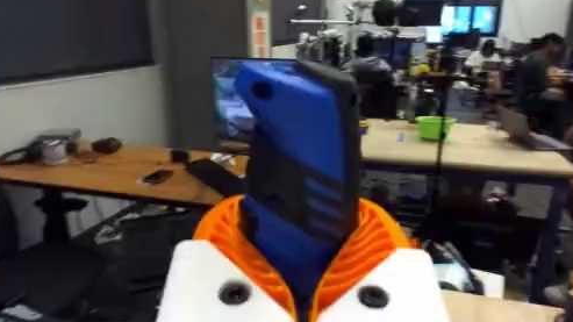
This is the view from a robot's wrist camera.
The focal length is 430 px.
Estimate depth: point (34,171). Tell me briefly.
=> Somewhere near 179 centimetres.
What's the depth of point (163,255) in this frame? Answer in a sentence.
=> I'd say 101 centimetres.
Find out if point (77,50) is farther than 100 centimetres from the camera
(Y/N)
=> Y
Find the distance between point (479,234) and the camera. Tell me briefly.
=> Looks like 221 centimetres.
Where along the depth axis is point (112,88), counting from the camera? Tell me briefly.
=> Roughly 262 centimetres from the viewpoint.
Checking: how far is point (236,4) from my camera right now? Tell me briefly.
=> Roughly 266 centimetres from the viewpoint.
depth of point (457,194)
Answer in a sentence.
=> The camera is 262 centimetres from point (457,194).
